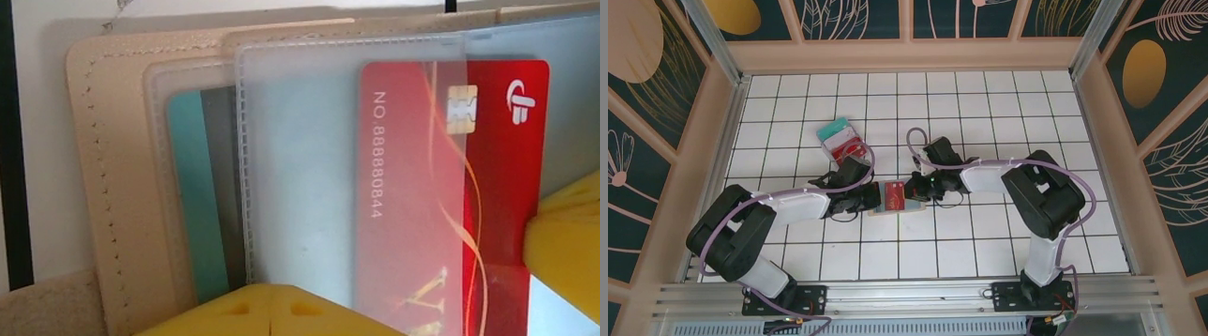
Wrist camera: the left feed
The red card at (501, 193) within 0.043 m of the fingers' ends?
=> Nope.
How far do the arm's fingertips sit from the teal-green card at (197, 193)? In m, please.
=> My estimate: 0.028 m.
